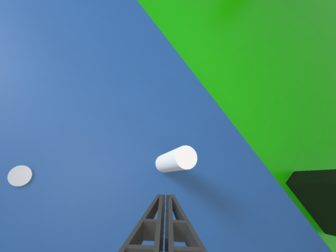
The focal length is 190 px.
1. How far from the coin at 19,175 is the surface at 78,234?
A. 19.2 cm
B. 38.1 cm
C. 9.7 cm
C
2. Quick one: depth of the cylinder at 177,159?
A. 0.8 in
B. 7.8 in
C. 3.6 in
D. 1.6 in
B
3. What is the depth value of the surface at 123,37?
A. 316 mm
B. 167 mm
A
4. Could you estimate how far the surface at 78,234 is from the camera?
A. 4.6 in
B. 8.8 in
B
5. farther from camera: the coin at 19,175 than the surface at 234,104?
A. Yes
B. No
B
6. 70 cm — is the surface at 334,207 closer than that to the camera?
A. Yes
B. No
B
